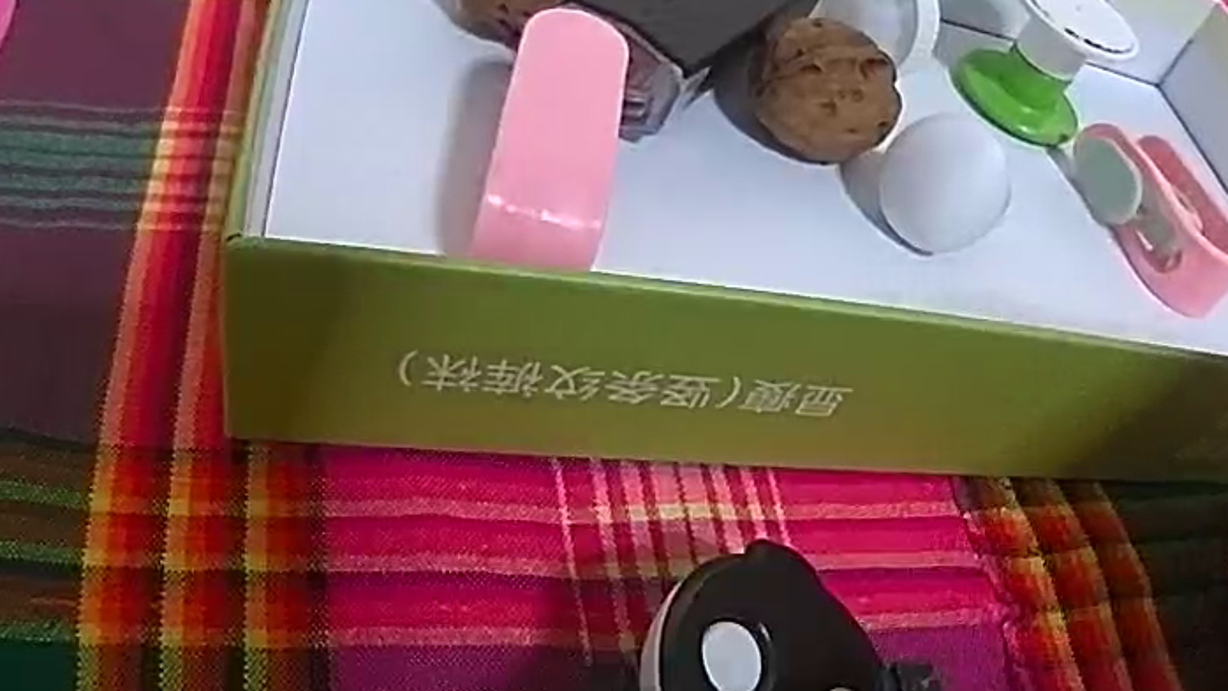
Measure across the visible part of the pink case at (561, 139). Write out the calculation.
Physical size ≈ 1.8 cm
Opposite edges: (498, 125), (617, 153)
Size in pixels = sqrt((617 - 498)^2 + (153 - 125)^2) = 122 px
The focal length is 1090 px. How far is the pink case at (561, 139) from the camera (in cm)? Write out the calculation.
Distance = focal length * physical size / size in pixels = 1090 * 1.8 / 122 = 16.1 cm
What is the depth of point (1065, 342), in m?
0.146
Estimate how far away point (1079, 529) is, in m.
0.175
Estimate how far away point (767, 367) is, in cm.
13.7
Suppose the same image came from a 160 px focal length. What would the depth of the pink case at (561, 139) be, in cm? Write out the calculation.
Distance = focal length * physical size / size in pixels = 160 * 1.8 / 122 = 2.4 cm
